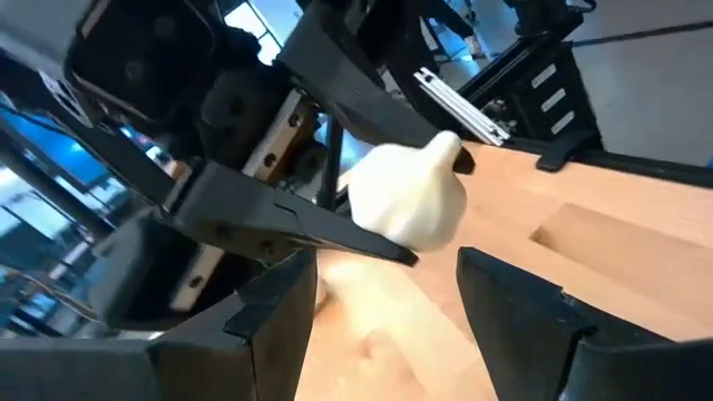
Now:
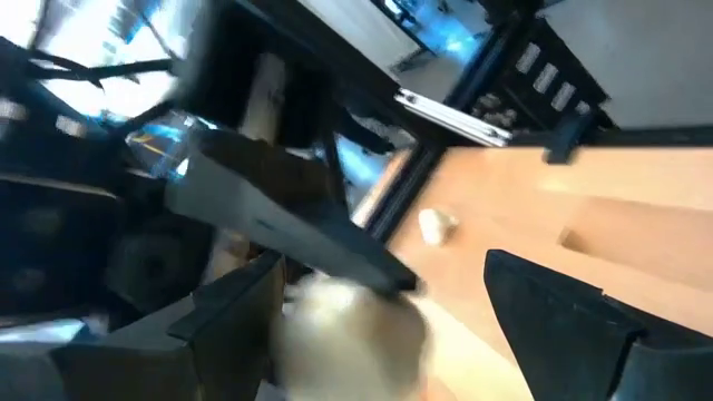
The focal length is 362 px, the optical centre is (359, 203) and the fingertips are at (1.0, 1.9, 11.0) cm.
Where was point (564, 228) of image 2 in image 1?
[539, 226]
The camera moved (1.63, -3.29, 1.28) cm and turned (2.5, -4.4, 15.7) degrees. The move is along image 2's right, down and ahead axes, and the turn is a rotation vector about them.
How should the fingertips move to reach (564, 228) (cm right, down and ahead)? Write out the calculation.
Same point in image 1: (539, 226)
Lens distortion: small
Without the rotation = (539, 226) rotated by (-2.5, 4.4, -15.7) degrees = (577, 187)
Shift in y = 187 - 228 = -41 px
Pixels from centre = 187 - 203 = -16 px
Depth = (focal length * move down - pixels from centre * move ahead) / shift = (362 * (-3.29) - (-16) * 1.28) / (-41) = (-1190.98 - (-20.48)) / (-41) = -1170.5 / (-41) = 28.5 cm
Right of the camera ~ 16.3 cm
Down from the camera ~ 2.0 cm
From the fingertips = (right, down, depth) - fingertips = (16.3, 2.0, 28.5) - (1.0, 1.9, 11.0) = (15.3, 0.1, 17.5) cm
Would closing now pinch that exact spot? no
